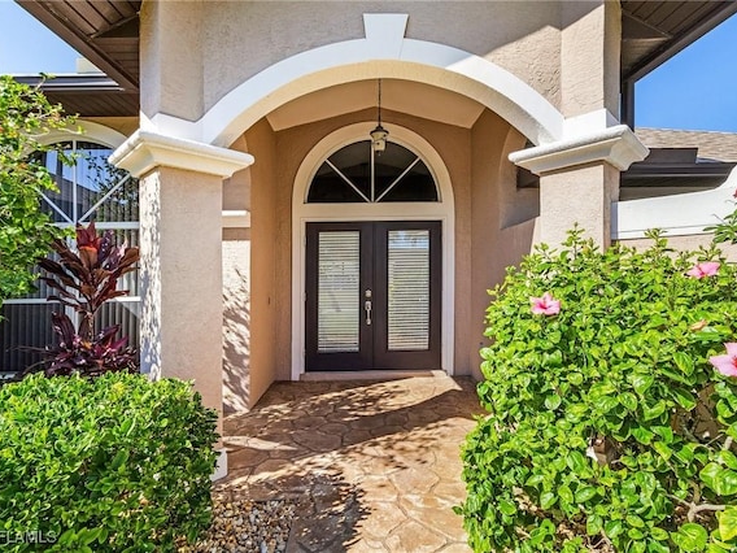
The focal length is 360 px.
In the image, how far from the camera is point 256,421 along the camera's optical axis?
5553mm

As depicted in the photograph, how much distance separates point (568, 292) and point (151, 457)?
304 cm

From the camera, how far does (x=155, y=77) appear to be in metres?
3.77

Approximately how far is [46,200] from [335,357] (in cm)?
593

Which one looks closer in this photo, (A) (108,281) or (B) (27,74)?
(A) (108,281)

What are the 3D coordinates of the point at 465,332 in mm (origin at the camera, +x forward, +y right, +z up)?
(7713, 2084, -1212)

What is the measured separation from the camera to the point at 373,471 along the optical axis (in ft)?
13.4

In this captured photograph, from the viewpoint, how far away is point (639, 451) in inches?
82.1

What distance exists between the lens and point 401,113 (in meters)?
7.58

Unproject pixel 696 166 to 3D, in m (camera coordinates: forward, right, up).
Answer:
(6.80, 6.36, 2.12)

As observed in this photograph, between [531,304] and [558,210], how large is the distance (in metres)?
1.75

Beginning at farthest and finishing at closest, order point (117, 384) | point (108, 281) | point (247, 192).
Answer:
point (247, 192) > point (108, 281) > point (117, 384)

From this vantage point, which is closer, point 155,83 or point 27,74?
point 155,83

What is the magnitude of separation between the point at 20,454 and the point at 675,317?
3.57 meters

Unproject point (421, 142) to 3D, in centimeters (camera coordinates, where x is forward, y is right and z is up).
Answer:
(765, 113, 284)

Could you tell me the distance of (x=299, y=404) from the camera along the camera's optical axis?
621 centimetres

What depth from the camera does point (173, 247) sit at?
381 centimetres

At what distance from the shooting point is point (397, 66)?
157 inches

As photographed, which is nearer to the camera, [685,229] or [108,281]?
[685,229]

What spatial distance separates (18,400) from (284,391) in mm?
4663

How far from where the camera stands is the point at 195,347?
3906mm

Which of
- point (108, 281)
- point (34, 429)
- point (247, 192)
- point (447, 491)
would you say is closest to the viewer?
point (34, 429)

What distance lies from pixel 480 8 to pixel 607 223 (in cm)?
263
